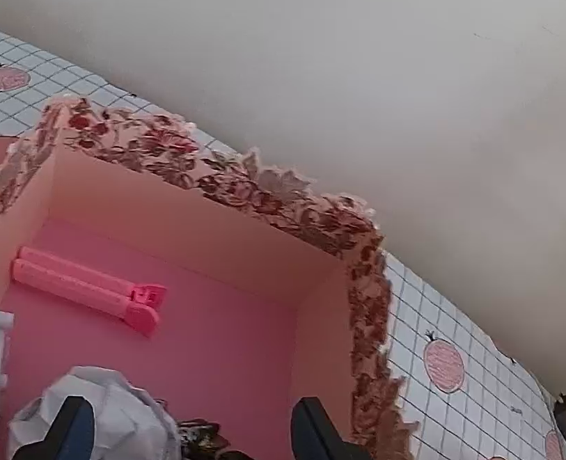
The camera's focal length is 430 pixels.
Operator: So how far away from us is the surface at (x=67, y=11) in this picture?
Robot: Its depth is about 19.4 inches.
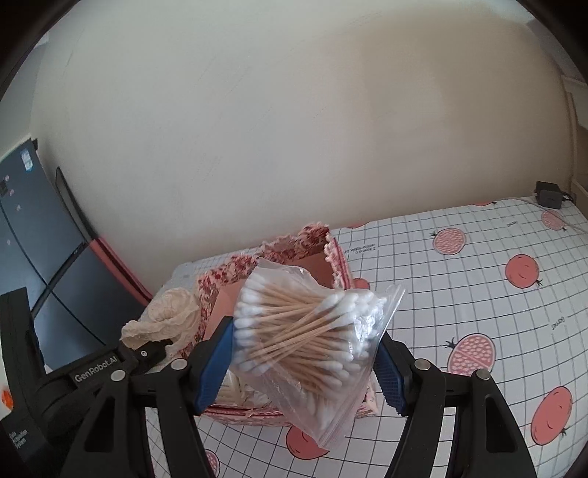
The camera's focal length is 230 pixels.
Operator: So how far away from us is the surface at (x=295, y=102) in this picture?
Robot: Its depth is about 15.4 inches.
